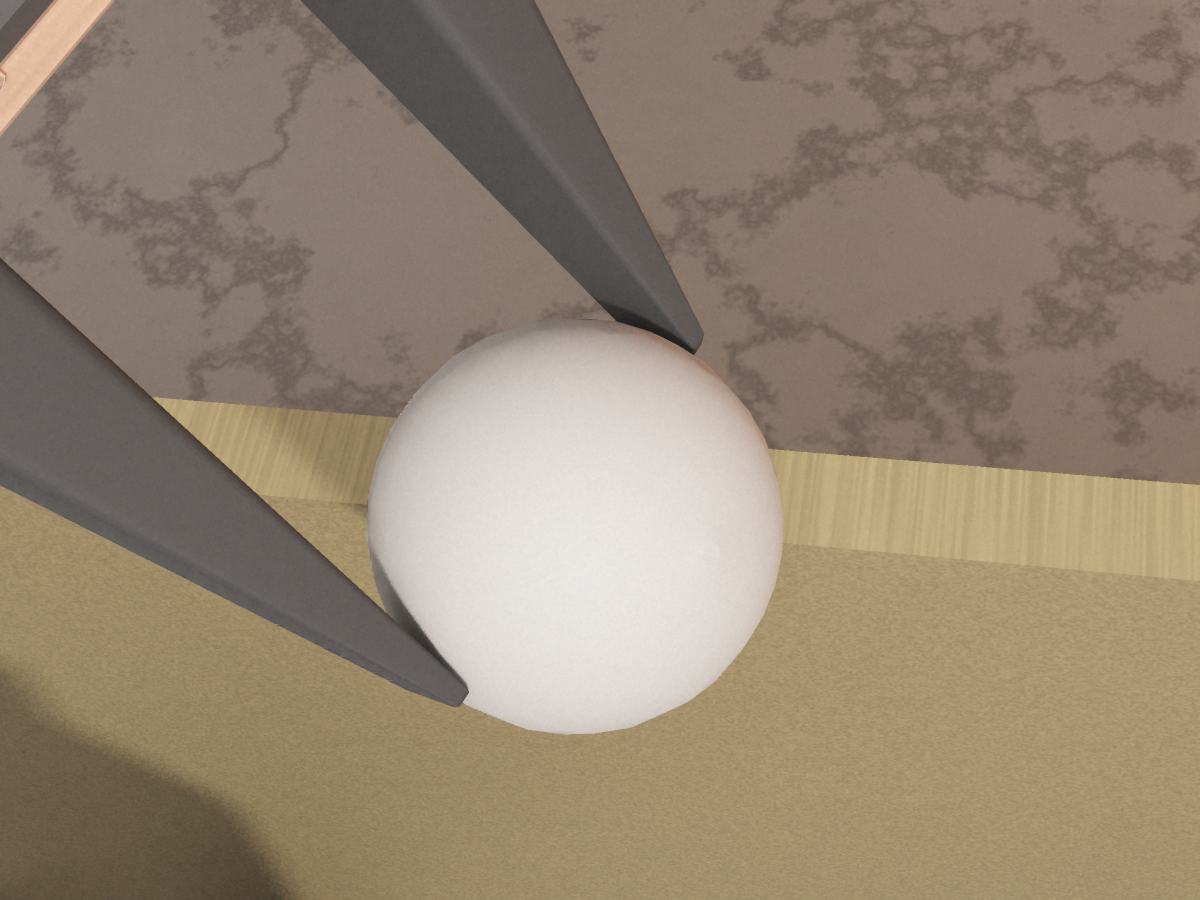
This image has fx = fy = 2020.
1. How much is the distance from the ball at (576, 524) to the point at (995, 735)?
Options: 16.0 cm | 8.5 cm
16.0 cm
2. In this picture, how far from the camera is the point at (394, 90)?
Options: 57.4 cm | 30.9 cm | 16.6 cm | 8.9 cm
30.9 cm
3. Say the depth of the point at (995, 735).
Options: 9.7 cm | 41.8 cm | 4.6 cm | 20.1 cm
41.8 cm
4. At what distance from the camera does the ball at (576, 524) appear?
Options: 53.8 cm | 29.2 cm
29.2 cm
